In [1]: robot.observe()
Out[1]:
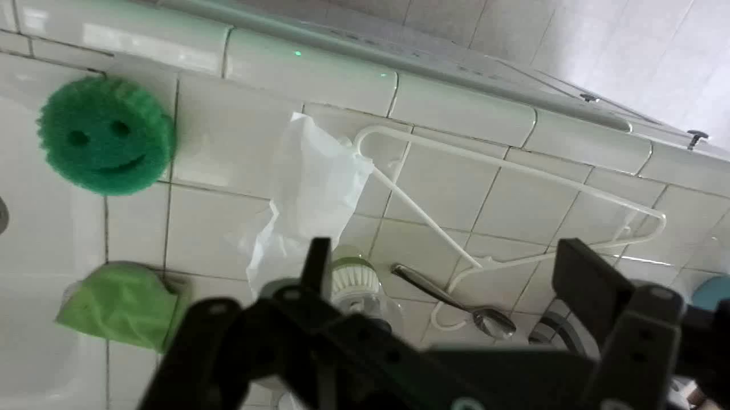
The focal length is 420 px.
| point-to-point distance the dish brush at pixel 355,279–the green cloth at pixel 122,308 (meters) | 0.261 |
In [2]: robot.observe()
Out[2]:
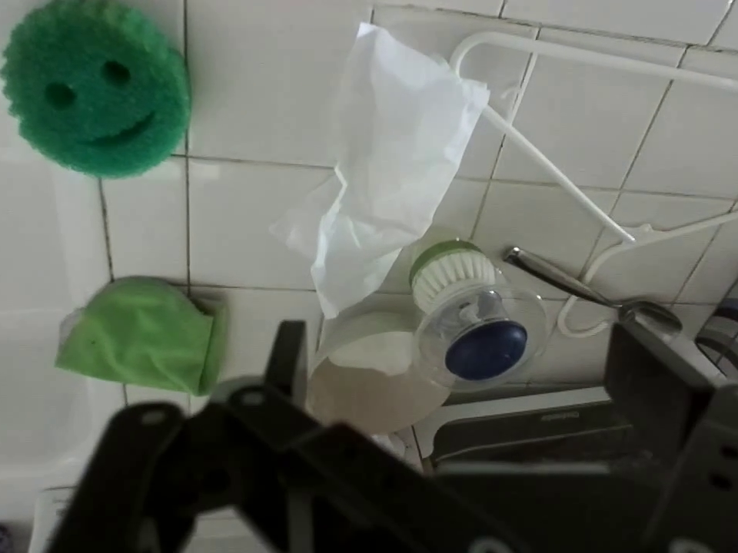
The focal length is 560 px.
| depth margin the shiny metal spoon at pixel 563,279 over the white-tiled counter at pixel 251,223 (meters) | 0.073 |
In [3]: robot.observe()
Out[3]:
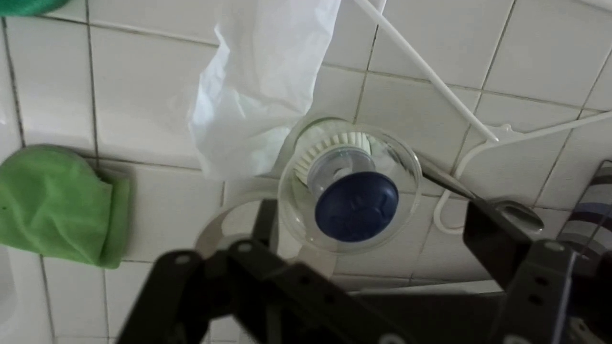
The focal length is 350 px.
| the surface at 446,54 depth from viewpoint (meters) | 0.306 |
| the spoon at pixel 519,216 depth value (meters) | 0.367 |
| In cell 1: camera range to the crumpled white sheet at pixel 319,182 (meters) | 0.411 |
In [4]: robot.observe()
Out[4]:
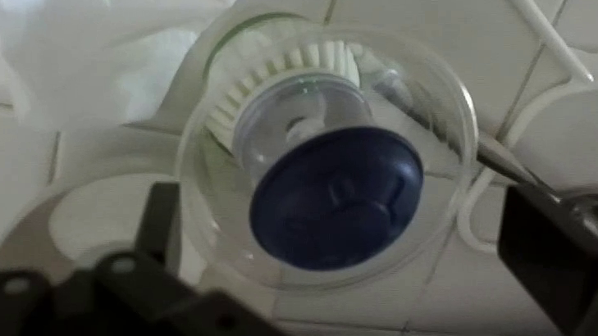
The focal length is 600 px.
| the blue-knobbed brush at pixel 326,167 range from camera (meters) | 0.185 |
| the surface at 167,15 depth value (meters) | 0.239 |
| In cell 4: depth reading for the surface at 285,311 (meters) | 0.360 |
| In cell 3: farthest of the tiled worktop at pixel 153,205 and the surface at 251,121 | tiled worktop at pixel 153,205 |
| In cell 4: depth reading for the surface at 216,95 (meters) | 0.221 |
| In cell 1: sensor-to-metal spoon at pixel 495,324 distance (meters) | 0.556 |
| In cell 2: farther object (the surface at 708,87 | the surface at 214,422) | surface at 708,87 |
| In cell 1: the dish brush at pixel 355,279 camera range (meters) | 0.433 |
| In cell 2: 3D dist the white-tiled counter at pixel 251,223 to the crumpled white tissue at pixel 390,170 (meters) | 0.113 |
